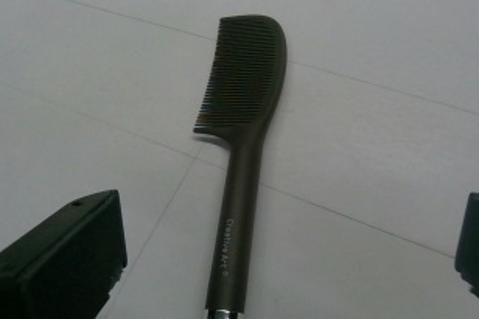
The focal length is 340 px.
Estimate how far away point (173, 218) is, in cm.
19.8
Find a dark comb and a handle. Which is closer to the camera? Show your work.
Dark comb: pixel (244, 83), depth ≈ 22.6 cm
Handle: pixel (229, 273), depth ≈ 16.4 cm
Compare the depths: 16.4 < 22.6
Closer to the camera: handle
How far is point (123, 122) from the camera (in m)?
0.229
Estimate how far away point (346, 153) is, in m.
0.204
